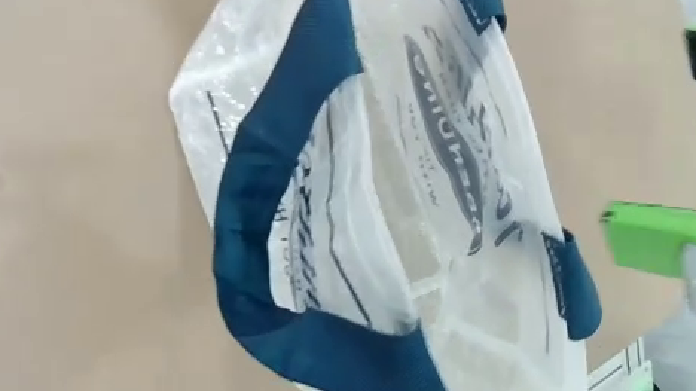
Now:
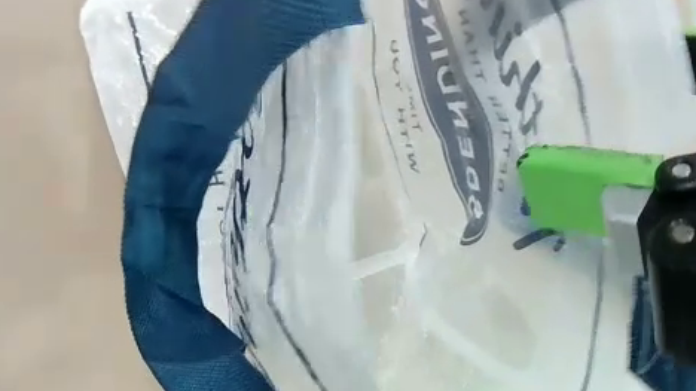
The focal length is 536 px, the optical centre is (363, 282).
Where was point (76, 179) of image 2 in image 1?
[170, 224]
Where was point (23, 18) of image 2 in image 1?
[122, 97]
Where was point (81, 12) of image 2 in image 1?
[169, 93]
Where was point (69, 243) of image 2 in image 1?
[164, 276]
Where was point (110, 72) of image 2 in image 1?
[195, 139]
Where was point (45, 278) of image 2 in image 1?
[144, 305]
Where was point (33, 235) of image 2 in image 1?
[135, 269]
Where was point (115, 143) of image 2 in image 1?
[201, 196]
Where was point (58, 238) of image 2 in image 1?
[156, 272]
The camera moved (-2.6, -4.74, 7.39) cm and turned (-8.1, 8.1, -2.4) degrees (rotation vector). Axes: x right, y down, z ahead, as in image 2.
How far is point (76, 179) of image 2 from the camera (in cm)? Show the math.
Same point in image 1: (170, 224)
Lens distortion: too large to triangulate
Depth by eye ≈ 32.6 cm
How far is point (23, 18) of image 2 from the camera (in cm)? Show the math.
Same point in image 1: (122, 97)
Lens distortion: too large to triangulate
Depth by eye ≈ 27.3 cm
